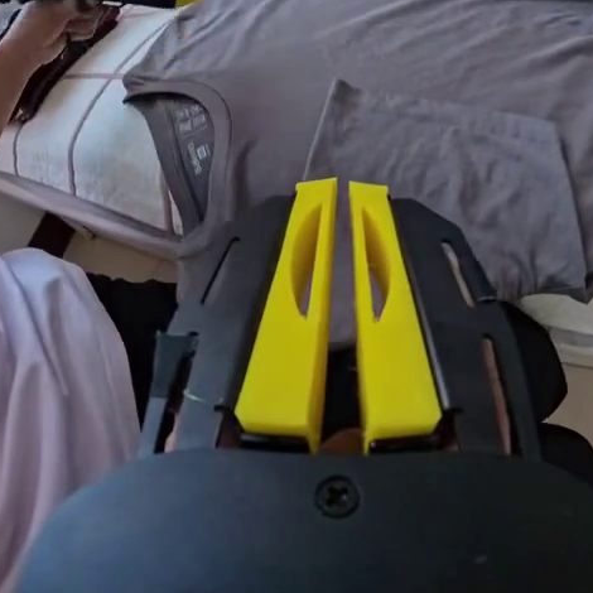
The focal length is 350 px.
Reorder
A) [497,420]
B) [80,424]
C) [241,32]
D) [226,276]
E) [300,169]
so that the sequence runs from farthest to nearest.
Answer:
1. [241,32]
2. [300,169]
3. [80,424]
4. [226,276]
5. [497,420]

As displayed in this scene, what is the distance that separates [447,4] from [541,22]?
0.141 meters

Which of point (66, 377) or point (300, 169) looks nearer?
point (66, 377)

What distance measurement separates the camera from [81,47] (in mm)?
516

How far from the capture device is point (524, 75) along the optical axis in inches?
11.11

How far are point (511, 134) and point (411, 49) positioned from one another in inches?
6.56

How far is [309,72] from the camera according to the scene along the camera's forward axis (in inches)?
13.65

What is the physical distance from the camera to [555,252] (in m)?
0.237

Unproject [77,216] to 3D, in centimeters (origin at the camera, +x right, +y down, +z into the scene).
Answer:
(-38.5, -12.2, 54.8)

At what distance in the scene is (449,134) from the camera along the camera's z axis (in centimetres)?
28.2

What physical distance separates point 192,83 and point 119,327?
11.54 inches

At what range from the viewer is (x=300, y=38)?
0.374 meters

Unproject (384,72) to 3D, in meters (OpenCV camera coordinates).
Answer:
(0.091, -0.240, 0.323)

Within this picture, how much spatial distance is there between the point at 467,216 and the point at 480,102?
0.134m

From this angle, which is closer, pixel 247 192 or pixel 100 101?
pixel 247 192

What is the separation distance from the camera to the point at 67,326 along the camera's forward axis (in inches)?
11.10

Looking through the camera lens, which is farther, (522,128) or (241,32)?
(241,32)

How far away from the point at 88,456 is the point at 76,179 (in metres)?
0.407

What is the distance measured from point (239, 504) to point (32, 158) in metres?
0.692

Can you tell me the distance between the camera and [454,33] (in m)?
0.325

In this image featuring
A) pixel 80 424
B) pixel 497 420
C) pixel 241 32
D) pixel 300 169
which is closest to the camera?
pixel 497 420

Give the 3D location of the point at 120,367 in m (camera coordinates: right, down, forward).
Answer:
(-0.155, 0.066, 0.296)

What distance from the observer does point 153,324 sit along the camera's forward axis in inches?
13.35
